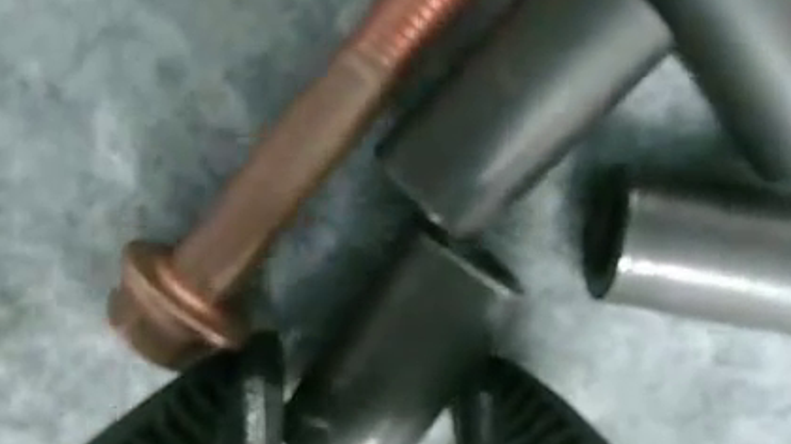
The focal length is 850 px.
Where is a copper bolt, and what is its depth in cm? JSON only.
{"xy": [174, 309], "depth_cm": 10.1}
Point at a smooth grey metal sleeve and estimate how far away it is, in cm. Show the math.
Pixel: (581, 38)
Edges: (480, 51), (571, 144)
Span in the image = √((571 - 480)² + (144 - 51)²) = 130 px
Real span ≈ 1.4 cm
Depth = focal length × real span / span in the image = 850 × 1.4 / 130 = 9.2 cm
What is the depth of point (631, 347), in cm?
10.8
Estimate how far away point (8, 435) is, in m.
0.11
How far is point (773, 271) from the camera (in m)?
0.09
